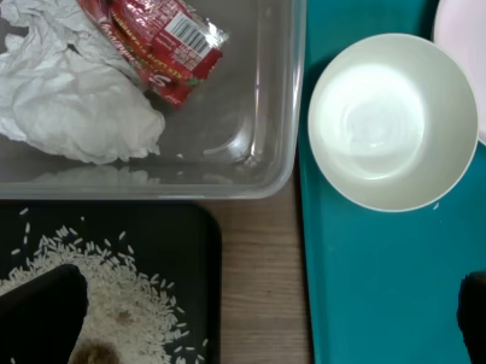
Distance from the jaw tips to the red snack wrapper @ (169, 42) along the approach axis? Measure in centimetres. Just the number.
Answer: 19.5
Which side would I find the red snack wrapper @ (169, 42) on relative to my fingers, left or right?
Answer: left
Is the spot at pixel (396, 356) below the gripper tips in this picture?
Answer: yes
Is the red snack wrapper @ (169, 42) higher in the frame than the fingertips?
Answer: yes
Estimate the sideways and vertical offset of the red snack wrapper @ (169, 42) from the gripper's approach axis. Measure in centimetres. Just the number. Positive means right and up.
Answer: [-7.0, 2.1]
